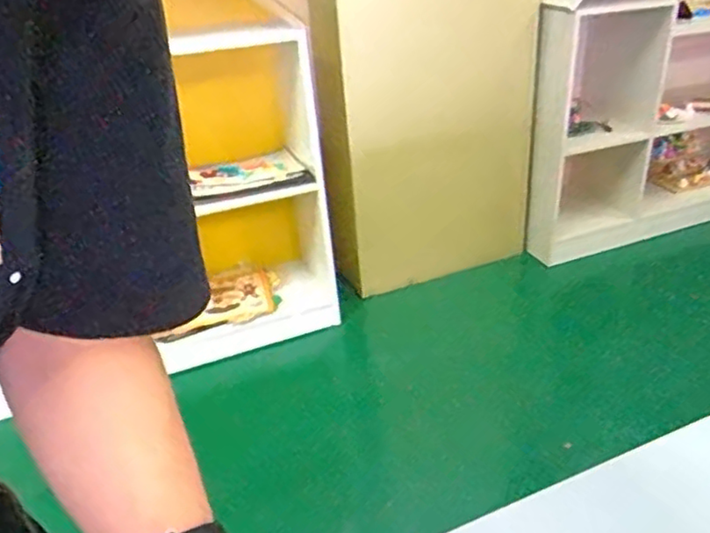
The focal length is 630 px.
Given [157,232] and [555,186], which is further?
[555,186]

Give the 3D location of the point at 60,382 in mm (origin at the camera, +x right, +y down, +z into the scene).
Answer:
(-143, 57, 320)

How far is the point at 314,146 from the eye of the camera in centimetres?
194.4

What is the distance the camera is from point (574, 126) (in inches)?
93.40

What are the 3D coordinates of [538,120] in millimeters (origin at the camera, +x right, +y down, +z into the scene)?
(681, -540, 2299)

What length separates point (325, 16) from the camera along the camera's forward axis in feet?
6.451

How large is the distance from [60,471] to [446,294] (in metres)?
2.073

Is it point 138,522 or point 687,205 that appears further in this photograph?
point 687,205

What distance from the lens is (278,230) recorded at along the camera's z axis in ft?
6.968

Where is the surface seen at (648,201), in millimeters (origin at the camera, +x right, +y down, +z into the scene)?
(1210, -270, 2513)

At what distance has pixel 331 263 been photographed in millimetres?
2086

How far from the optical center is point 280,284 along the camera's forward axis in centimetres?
213.6

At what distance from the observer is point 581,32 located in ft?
6.626

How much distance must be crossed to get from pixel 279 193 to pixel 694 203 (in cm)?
165.1

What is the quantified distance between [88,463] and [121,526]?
0.035 meters

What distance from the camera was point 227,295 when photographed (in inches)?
83.00

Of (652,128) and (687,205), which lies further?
(687,205)

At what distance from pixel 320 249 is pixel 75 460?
5.811ft

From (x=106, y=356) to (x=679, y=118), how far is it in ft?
8.396

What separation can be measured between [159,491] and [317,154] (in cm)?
171.0

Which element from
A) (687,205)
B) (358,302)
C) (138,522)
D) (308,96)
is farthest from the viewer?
(687,205)

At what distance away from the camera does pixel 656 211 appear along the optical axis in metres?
2.515

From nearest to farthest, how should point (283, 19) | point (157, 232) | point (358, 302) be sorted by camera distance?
point (157, 232) → point (283, 19) → point (358, 302)
